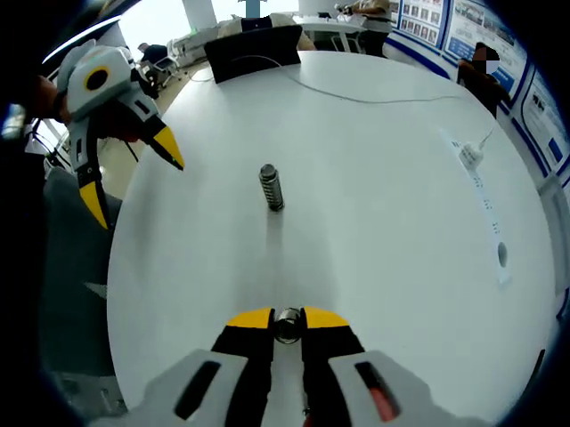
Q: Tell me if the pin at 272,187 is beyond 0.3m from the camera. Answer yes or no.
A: No
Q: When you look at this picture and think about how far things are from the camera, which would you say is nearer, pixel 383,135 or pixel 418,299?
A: Pixel 418,299
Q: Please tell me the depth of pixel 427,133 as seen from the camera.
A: 0.230m
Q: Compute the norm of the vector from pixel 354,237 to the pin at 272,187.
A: 0.090m
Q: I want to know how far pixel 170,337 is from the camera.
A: 0.139m
